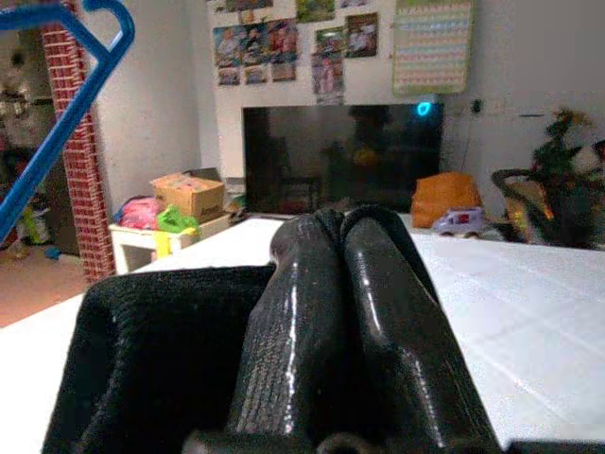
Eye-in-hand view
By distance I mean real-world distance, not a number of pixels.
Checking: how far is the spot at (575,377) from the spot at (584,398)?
25 mm
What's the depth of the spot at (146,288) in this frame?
79 mm
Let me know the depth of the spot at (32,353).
356 mm
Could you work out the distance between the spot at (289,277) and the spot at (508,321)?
415 mm
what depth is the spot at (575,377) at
313 mm
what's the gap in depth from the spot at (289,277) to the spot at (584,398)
218 mm
